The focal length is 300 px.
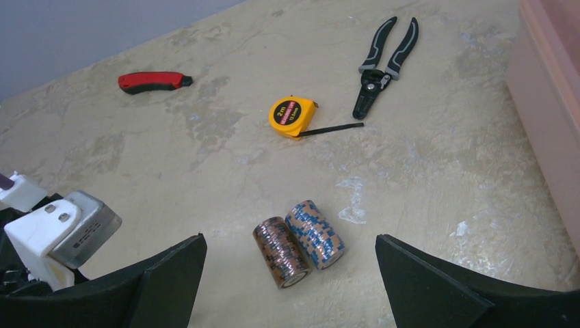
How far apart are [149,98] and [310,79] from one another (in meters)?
0.31

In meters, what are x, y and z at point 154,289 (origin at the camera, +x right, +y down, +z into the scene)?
(-0.043, 0.038, 0.091)

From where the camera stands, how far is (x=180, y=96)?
1.692 ft

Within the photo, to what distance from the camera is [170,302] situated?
103 millimetres

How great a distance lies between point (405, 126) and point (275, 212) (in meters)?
0.19

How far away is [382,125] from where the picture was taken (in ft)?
1.24

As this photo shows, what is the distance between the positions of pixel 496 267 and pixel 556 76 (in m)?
0.18

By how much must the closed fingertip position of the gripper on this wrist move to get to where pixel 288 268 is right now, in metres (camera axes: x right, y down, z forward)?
(-0.005, 0.068, 0.157)

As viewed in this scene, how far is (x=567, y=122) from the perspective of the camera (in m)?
0.23

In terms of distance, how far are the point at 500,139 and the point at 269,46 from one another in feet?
1.20

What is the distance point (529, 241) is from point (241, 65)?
453 mm

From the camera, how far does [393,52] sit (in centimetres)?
41.5

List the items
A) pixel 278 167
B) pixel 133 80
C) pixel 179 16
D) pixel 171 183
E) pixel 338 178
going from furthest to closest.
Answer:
pixel 179 16, pixel 133 80, pixel 171 183, pixel 278 167, pixel 338 178

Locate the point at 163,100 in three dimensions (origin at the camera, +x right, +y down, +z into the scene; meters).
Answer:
(-0.233, -0.119, 0.525)

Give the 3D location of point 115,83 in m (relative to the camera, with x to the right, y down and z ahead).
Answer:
(-0.362, -0.169, 0.592)

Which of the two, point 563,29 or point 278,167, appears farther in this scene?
point 278,167

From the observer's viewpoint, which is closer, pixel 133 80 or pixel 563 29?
pixel 563 29

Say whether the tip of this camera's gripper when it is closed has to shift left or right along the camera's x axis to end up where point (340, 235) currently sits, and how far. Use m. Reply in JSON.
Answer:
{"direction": "right", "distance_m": 0.054}

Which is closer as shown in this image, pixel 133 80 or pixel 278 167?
pixel 278 167

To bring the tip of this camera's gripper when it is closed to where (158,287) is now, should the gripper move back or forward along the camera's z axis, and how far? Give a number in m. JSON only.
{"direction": "back", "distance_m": 0.053}

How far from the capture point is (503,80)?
1.156ft

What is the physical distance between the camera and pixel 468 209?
1.014 ft

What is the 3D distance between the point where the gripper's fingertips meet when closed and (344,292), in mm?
201

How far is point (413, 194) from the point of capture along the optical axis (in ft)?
1.09

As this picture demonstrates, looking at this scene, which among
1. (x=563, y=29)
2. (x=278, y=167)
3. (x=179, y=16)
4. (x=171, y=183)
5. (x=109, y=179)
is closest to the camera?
(x=563, y=29)

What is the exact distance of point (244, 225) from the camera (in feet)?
1.25

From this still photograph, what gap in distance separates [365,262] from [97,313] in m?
0.29
